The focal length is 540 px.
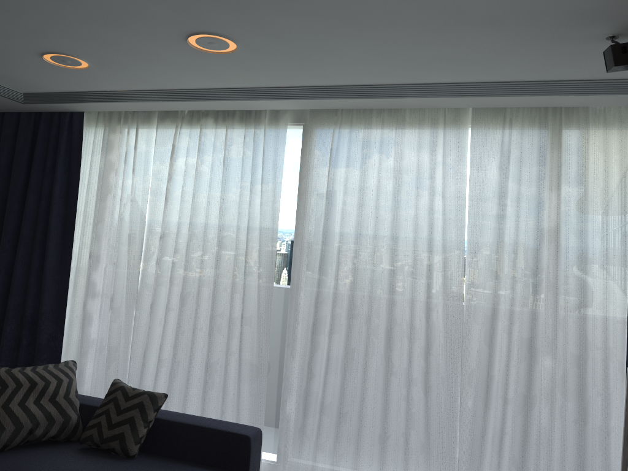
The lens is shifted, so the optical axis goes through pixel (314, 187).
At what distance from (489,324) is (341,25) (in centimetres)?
203

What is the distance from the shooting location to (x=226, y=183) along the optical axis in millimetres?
4010

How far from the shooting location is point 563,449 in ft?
10.3

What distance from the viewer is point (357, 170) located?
3.76 m

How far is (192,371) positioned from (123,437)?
87 cm

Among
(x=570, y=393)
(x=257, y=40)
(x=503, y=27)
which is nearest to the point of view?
(x=503, y=27)

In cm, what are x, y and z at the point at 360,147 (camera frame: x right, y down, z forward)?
(33, -28, 377)

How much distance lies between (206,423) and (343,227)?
1.48 metres

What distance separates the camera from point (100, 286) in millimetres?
4293

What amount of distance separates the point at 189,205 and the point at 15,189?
1.56 meters

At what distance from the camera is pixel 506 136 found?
344 centimetres

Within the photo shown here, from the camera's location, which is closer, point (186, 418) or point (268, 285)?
point (186, 418)

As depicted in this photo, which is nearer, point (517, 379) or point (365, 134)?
point (517, 379)

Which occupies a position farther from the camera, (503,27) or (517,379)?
(517,379)

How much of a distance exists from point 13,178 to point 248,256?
2.21 meters

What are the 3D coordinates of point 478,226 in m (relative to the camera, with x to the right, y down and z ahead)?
(1.04, 0.25, 3.42)

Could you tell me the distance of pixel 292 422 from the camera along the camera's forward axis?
3.62 m

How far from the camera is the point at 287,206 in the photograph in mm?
3996

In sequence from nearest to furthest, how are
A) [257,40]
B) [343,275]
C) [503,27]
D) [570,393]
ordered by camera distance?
[503,27], [257,40], [570,393], [343,275]

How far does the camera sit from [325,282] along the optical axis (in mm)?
3660

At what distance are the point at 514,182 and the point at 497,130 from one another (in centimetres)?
36

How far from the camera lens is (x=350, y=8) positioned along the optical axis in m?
2.23

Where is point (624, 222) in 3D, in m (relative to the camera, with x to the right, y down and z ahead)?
(1.81, 0.21, 3.16)
